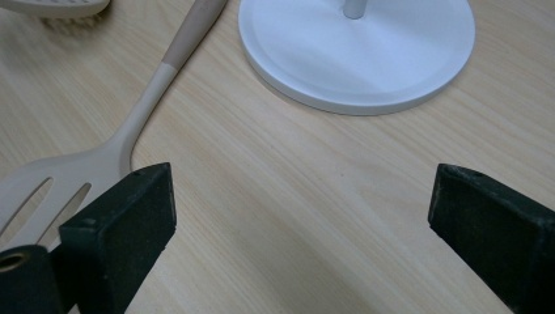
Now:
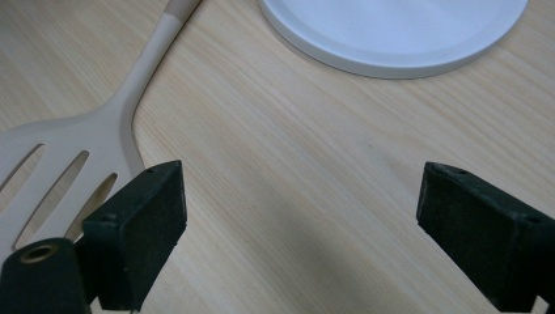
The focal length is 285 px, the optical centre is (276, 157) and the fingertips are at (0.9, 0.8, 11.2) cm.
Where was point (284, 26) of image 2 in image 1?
[266, 72]
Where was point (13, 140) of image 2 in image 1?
[25, 175]
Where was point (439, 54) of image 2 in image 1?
[399, 93]
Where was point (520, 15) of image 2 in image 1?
[466, 60]
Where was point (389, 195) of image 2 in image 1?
[360, 219]
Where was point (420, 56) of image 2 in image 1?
[384, 96]
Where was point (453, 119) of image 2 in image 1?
[415, 150]
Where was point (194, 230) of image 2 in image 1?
[183, 254]
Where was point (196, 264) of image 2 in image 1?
[185, 286]
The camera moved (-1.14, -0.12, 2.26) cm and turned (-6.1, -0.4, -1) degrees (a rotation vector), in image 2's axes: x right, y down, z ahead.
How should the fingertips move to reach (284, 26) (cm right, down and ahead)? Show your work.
Match in image 1: (266, 72)
Lens distortion: small
With the camera's turn undone = (266, 72) rotated by (6.1, 0.4, 1) degrees = (269, 38)
Disparity in x = 269 - 284 = -15 px
Pixels from centre = 269 - 276 = -7 px
Depth = (focal length × move right - pixels from centre × move ahead) / disparity = (285 × (-1.14) - (-7) × 2.26) / (-15) = (-324.9 - (-15.82)) / (-15) = -309.08 / (-15) = 20.6 cm
Right of the camera = (x - centre x) × depth / focal length = (284 - 276) × 20.6 / 285 = 0.6 cm
Down from the camera = (y - centre y) × depth / focal length = (26 - 157) × 20.6 / 285 = -9.5 cm
Offset = (right, down, depth) - fingertips = (0.6, -9.5, 20.6) - (0.9, 0.8, 11.2) = (-0.3, -10.3, 9.4) cm
Between the fingers? no
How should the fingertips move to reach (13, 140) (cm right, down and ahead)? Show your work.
Match in image 1: (25, 175)
Lens distortion: small, but the parallax is too slight for a reliable depth
Estimated depth ≈ 14.9 cm
Right of the camera ≈ -13.9 cm
Down from the camera ≈ -0.9 cm
Offset = (right, down, depth) - fingertips = (-13.9, -0.9, 14.9) - (0.9, 0.8, 11.2) = (-14.8, -1.7, 3.7) cm
Between the fingers? no
